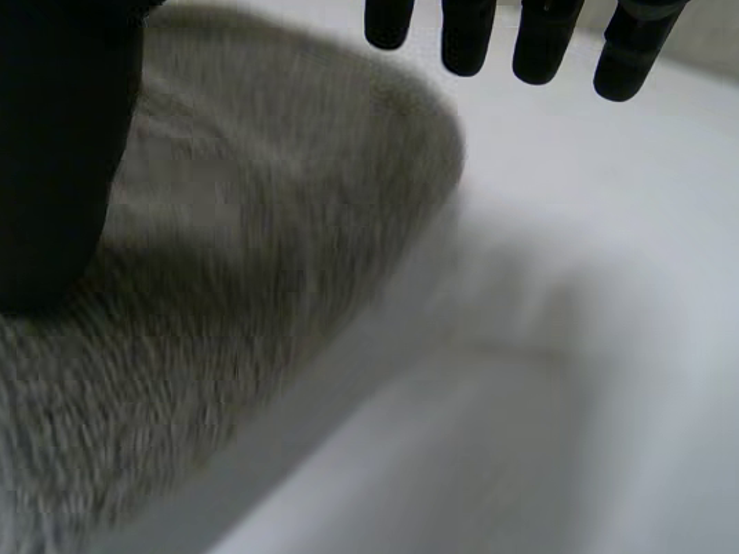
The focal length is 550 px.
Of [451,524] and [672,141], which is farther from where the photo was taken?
[672,141]

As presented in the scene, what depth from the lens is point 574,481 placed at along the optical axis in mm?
150

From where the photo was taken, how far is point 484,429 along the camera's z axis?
0.159 meters

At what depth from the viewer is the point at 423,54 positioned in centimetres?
43.1

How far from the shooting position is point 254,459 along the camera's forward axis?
140 mm

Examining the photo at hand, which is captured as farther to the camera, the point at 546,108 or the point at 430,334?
the point at 546,108

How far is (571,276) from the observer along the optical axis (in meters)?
0.225

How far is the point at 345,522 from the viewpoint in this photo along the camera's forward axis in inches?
5.17

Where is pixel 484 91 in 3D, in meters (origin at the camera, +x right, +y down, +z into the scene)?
(0.082, -0.132, 0.384)

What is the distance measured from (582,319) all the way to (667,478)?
0.065 meters

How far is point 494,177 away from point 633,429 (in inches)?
6.06

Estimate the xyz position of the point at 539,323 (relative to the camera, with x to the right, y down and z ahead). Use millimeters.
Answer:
(62, 17, 199)

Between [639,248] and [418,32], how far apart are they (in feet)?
1.059

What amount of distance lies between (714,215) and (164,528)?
0.296 meters

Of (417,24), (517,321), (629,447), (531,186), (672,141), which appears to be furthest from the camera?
(417,24)

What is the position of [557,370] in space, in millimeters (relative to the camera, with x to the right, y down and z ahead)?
(63, 31, 182)

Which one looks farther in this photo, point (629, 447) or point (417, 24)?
point (417, 24)

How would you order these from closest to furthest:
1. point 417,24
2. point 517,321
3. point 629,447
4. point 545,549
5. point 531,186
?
point 545,549
point 629,447
point 517,321
point 531,186
point 417,24

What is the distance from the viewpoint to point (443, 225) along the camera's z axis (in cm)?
24.1

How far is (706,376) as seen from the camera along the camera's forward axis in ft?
0.623

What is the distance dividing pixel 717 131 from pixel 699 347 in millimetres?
278

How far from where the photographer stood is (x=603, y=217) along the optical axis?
0.877ft

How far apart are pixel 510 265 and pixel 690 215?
0.127 meters
